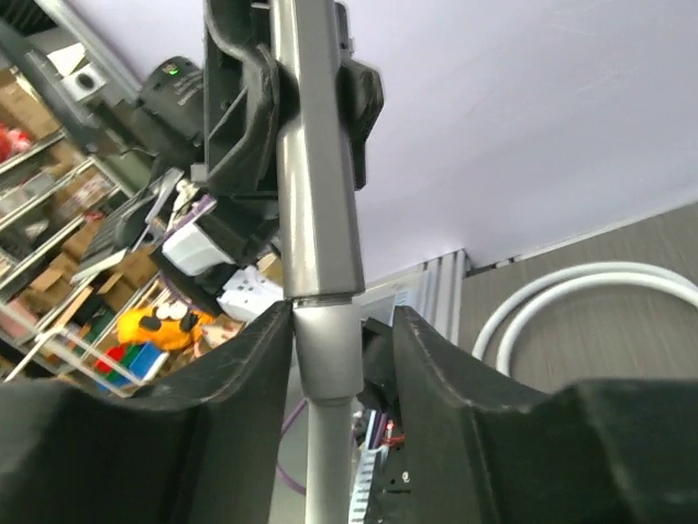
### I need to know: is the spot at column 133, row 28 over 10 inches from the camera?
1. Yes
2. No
1

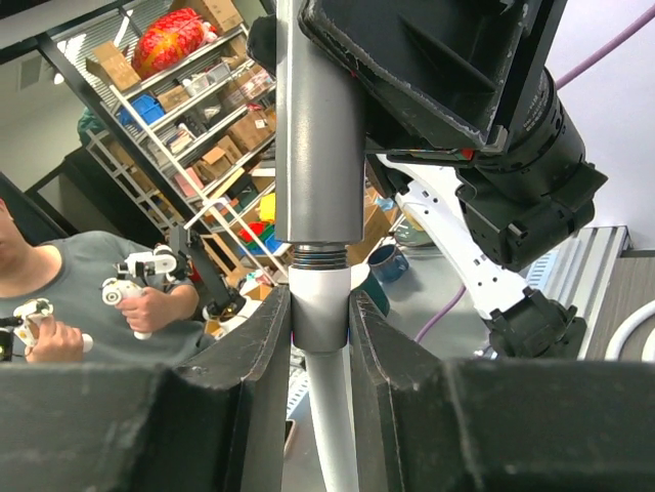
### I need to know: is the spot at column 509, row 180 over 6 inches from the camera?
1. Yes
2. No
1

